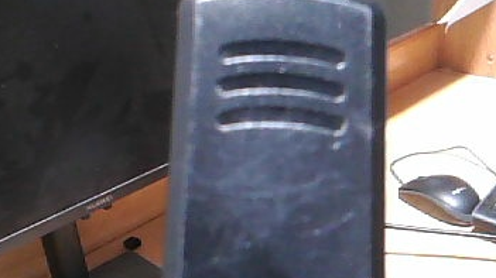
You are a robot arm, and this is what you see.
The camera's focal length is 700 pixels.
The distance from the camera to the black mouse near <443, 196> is 80.4 cm.
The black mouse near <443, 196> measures 5.5 cm across.
